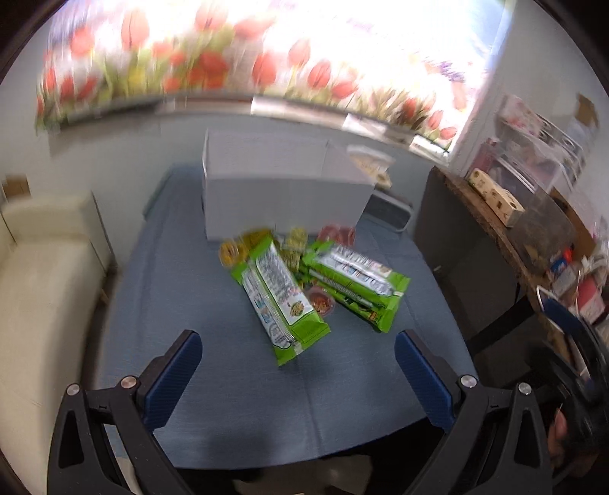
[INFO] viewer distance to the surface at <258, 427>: 20.6 cm
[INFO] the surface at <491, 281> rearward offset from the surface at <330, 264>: 70.9 cm
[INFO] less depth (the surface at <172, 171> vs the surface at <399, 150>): The surface at <172, 171>
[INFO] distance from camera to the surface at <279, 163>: 51.0 cm
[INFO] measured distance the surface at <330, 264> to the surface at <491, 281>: 130.0 cm
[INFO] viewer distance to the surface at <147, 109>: 43.3 cm
